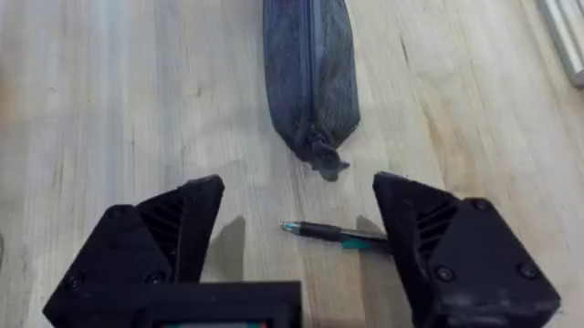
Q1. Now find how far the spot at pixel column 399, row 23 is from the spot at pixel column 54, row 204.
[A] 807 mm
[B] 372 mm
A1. B

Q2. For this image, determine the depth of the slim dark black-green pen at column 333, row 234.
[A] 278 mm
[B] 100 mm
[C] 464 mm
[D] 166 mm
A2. A

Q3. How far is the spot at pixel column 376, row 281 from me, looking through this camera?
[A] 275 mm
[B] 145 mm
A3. A

